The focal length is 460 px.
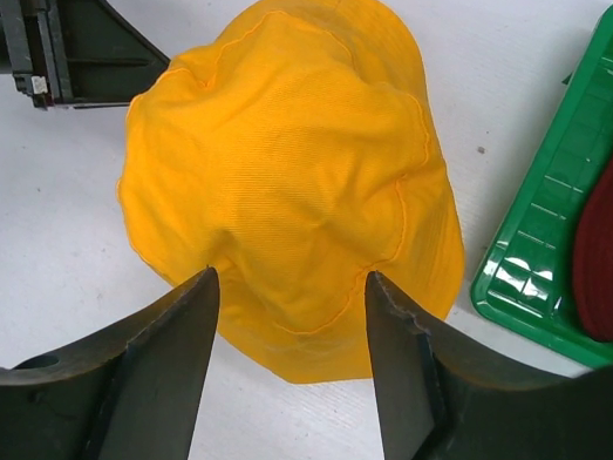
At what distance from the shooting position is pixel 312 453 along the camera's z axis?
404mm

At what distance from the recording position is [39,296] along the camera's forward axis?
0.458 m

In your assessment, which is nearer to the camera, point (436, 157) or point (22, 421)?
point (22, 421)

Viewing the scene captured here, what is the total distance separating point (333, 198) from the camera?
170 millimetres

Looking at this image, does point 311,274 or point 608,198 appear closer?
point 311,274

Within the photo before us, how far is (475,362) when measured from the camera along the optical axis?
80 millimetres

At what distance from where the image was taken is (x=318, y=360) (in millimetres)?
226

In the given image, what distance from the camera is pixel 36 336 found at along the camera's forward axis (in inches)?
17.98

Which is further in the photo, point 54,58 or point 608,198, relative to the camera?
point 608,198

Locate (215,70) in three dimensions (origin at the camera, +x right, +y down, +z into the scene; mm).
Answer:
(-39, -67, 195)

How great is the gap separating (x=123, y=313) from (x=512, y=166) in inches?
14.92

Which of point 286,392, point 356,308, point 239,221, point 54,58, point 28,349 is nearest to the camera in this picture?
point 239,221

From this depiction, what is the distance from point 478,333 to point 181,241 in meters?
0.294

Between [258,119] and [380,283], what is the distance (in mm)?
75

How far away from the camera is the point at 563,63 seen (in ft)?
1.247

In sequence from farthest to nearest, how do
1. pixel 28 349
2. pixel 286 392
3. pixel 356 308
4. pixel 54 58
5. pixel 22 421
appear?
pixel 28 349 → pixel 286 392 → pixel 54 58 → pixel 356 308 → pixel 22 421

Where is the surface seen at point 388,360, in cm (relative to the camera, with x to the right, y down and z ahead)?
(2.0, 3.1, 11.0)

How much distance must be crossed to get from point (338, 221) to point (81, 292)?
367mm

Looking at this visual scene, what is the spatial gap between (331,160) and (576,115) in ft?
0.989

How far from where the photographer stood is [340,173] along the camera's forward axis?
0.172 meters

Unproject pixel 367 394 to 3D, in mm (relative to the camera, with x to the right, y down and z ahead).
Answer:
(53, 143, 397)

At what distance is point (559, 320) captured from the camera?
0.368 m

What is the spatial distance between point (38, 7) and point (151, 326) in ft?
0.758
